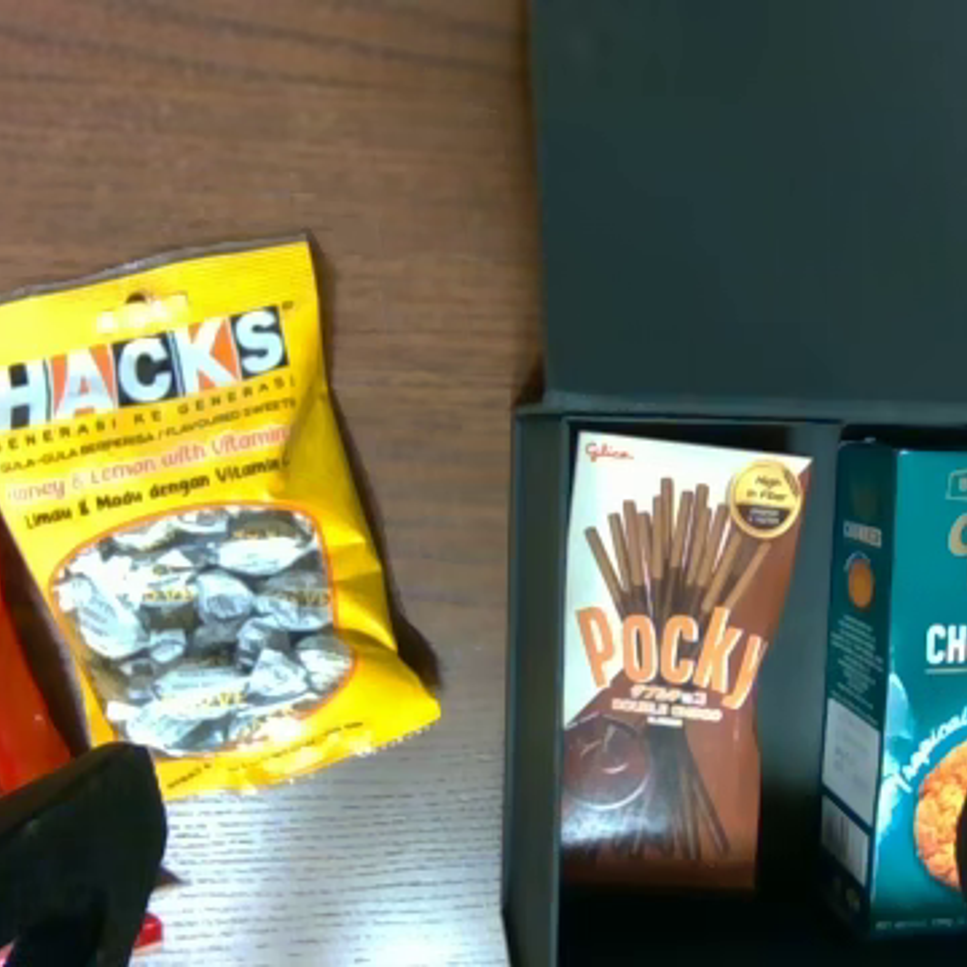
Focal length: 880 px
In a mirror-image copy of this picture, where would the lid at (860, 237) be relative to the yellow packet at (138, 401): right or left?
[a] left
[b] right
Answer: [a]
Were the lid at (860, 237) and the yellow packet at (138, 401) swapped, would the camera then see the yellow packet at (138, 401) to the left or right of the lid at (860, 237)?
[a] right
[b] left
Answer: [a]
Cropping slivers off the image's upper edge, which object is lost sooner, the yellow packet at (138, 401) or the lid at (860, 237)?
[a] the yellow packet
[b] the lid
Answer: [b]
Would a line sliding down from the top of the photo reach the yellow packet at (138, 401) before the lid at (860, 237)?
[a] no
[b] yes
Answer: [a]
